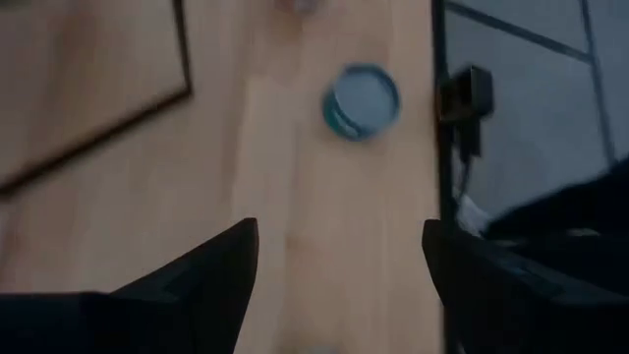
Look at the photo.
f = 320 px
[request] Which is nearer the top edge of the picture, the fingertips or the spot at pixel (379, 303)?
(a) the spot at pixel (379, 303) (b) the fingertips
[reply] b
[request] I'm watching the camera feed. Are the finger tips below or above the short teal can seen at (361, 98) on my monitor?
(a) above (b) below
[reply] b
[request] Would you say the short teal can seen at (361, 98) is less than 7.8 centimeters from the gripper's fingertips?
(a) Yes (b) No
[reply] b
